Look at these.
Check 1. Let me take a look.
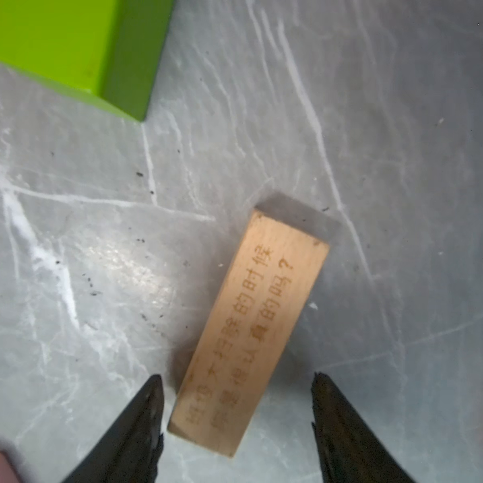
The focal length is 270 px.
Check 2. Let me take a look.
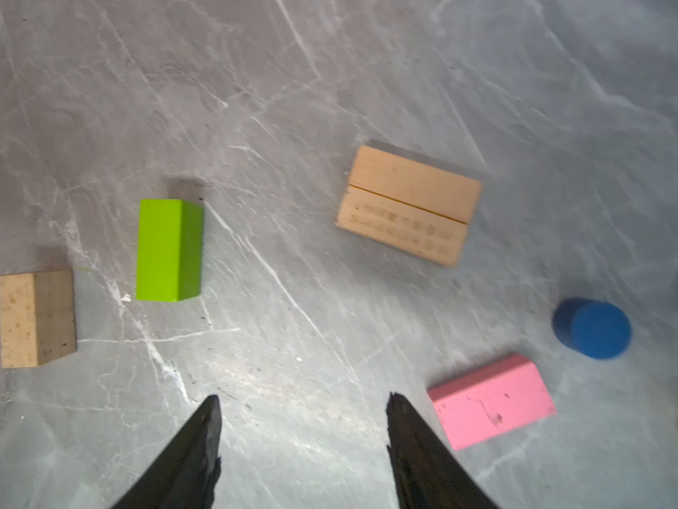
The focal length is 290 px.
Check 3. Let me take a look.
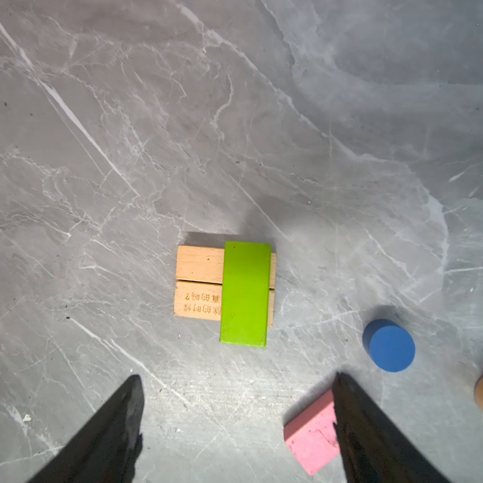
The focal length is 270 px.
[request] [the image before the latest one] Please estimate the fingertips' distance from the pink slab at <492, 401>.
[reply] 13.3 centimetres
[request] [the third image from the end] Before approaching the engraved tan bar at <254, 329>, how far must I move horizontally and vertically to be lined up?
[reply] 0.6 centimetres to the right, 2.5 centimetres up
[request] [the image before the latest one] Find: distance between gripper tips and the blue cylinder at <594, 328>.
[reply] 17.2 centimetres
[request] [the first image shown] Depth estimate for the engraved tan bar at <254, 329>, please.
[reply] 8.4 centimetres
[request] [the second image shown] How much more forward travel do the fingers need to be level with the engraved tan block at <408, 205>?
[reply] 10.3 centimetres
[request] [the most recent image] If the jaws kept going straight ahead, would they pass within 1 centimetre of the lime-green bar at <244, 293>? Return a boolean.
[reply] false
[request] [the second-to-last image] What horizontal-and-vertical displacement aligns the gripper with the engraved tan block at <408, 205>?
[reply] 6.5 centimetres to the right, 3.1 centimetres up
